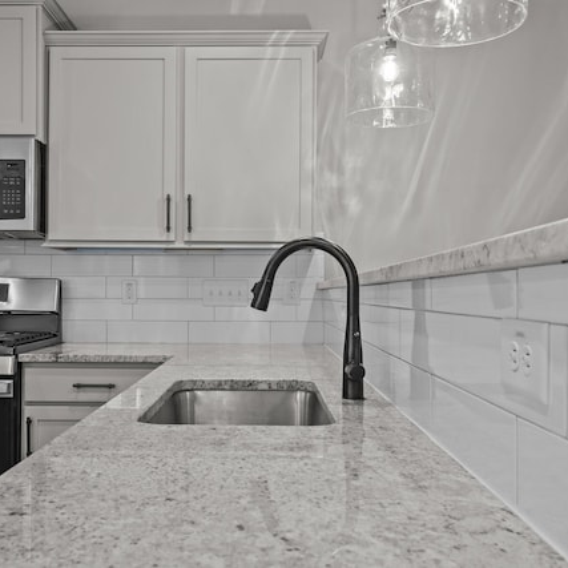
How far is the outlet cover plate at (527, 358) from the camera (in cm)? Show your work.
Endpoints: (527, 321), (527, 402)
Actual size ~ 7.7 cm
Size in the image = 402 - 321 = 81 px
Focal length ~ 560 px
Distance = focal length * actual size / size in the image = 560 * 7.7 / 81 = 53.2 cm
